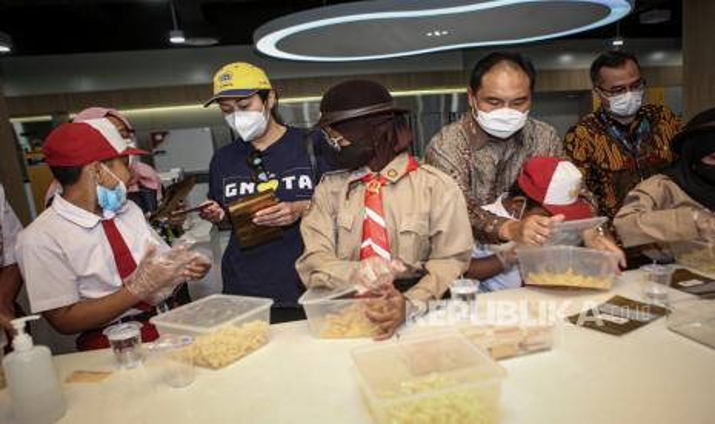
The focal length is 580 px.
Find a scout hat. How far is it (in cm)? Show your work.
Position in the image: (355, 102)
Opposite edges: (320, 108), (391, 97)
Apparent span = √((391 - 320)² + (108 - 97)²) = 72 px
True span ≈ 16.1 cm
Distance = focal length × true span / apparent span = 580 × 16.1 / 72 = 129.7 cm
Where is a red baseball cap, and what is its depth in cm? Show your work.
Position in the image: (85, 143)
Opposite edges: (42, 146), (145, 151)
Apparent span = √((145 - 42)² + (151 - 146)²) = 103 px
True span ≈ 24.2 cm
Distance = focal length × true span / apparent span = 580 × 24.2 / 103 = 136.3 cm
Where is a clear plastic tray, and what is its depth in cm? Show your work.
Position in the image: (219, 327)
Opposite edges: (157, 329), (269, 324)
Apparent span = √((269 - 157)² + (329 - 324)²) = 112 px
True span ≈ 23.8 cm
Distance = focal length × true span / apparent span = 580 × 23.8 / 112 = 123.2 cm
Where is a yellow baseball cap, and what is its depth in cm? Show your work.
Position in the image: (239, 82)
Opposite edges: (203, 105), (265, 74)
Apparent span = √((265 - 203)² + (105 - 74)²) = 69 px
True span ≈ 20.3 cm
Distance = focal length × true span / apparent span = 580 × 20.3 / 69 = 170.6 cm
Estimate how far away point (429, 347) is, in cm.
106.9
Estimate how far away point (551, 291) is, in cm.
139.2
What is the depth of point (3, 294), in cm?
150.1
